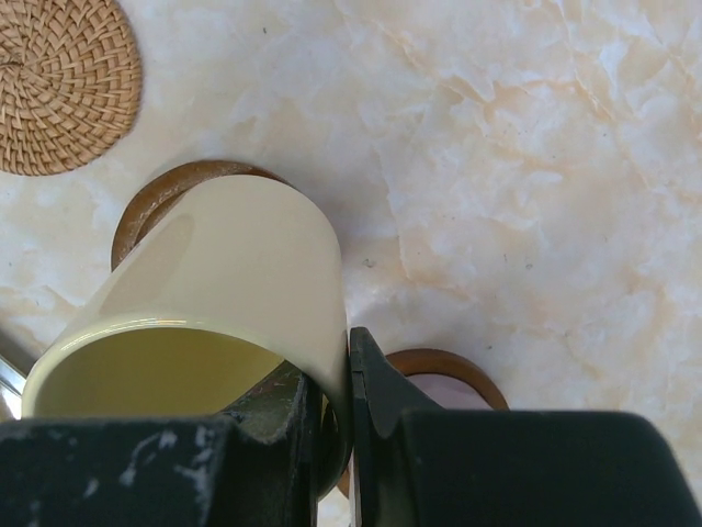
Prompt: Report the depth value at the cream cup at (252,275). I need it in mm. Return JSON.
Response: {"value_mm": 105}

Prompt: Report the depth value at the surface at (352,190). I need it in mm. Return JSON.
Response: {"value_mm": 219}

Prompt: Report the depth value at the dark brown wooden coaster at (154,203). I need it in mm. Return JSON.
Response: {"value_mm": 204}

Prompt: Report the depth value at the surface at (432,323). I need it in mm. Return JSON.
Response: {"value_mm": 241}

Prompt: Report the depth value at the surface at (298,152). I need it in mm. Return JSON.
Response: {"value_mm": 213}

